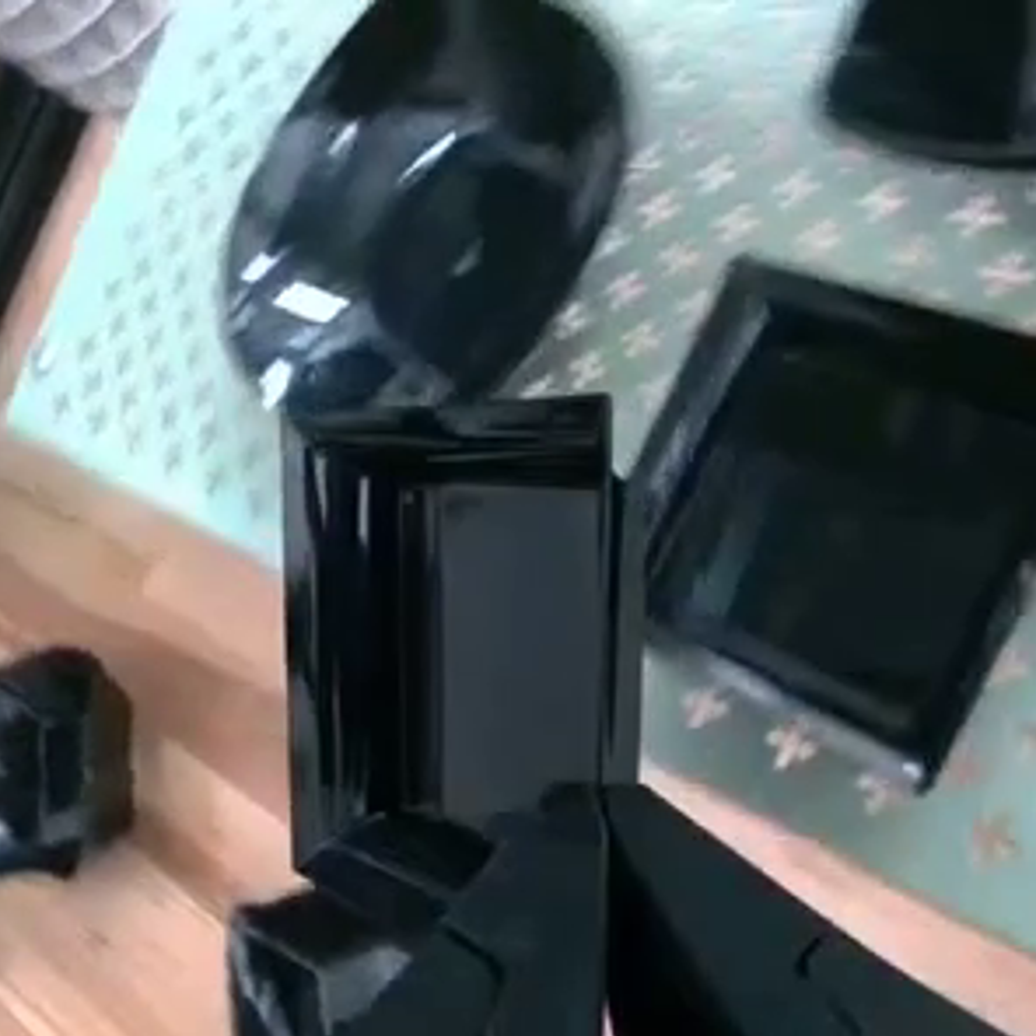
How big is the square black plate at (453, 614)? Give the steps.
Actual size: about 4.6 cm
Edge pixels: (446, 407), (459, 820)
Size in pixels = sqrt((459 - 446)^2 + (820 - 407)^2) = 413 px
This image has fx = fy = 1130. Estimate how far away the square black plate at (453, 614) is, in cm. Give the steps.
Depth = focal length * actual size / size in pixels = 1130 * 4.6 / 413 = 12.6 cm
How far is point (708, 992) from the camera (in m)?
0.07
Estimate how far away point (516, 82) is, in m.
0.20
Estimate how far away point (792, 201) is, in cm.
19.5
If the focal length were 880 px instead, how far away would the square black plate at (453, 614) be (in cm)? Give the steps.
Depth = focal length * actual size / size in pixels = 880 * 4.6 / 413 = 9.8 cm
